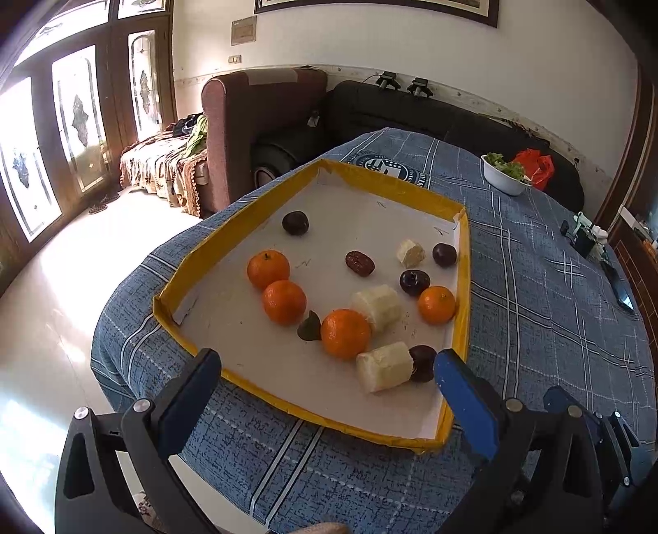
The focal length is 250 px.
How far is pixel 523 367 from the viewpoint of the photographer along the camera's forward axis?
0.621 feet

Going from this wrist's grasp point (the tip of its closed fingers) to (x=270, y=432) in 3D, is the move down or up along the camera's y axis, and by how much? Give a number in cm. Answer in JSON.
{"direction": "down", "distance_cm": 6.6}

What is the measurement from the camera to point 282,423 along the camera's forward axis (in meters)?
0.143

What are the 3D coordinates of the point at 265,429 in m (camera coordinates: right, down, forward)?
(-0.040, 0.099, 0.138)

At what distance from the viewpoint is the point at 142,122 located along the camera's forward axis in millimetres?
1921

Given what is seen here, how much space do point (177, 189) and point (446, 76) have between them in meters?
2.012

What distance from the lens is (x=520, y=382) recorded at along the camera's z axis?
178 millimetres

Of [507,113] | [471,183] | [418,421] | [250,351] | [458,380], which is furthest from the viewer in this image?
[507,113]

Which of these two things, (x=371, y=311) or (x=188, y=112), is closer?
(x=371, y=311)

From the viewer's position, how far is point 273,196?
284 millimetres

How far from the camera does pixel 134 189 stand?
183.3 centimetres

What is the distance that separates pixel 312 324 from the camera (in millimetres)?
184

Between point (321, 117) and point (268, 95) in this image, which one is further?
point (321, 117)

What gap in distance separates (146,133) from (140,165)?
106.0 centimetres

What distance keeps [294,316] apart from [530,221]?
467 mm

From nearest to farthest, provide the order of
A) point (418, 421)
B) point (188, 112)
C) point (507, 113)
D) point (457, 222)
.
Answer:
point (418, 421)
point (457, 222)
point (507, 113)
point (188, 112)

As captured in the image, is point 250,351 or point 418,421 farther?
point 250,351

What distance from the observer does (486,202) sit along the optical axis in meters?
0.415

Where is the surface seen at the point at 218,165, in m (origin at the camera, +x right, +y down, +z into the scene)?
(-0.619, -0.632, 1.242)

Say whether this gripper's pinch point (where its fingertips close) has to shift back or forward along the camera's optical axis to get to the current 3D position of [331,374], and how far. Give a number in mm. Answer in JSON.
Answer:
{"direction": "forward", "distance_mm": 47}

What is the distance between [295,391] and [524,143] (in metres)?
1.782

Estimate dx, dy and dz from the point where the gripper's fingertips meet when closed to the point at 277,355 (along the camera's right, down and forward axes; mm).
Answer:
(-38, 25, 53)

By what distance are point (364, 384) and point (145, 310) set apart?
19.9 cm

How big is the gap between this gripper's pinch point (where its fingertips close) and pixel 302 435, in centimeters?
7.0

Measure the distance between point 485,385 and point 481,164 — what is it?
2.447 ft

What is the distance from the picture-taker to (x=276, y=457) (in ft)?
0.419

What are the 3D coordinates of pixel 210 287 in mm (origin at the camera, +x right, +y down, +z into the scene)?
(-109, 10, 216)
